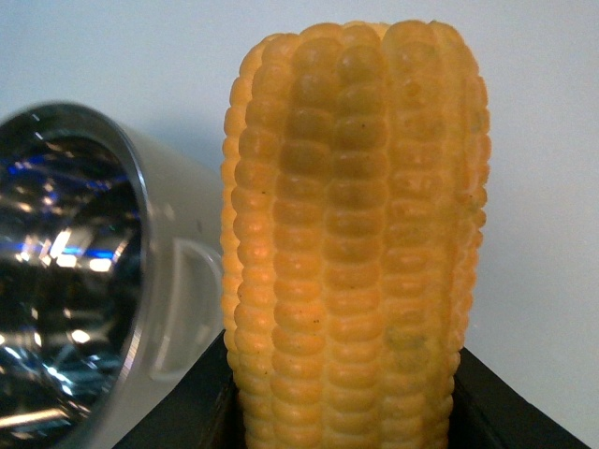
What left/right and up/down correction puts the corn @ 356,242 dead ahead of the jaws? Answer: 0.1 cm right, 3.7 cm up.
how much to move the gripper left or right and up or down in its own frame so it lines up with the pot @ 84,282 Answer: 19.8 cm left, 13.4 cm down.
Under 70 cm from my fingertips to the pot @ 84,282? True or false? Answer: True.
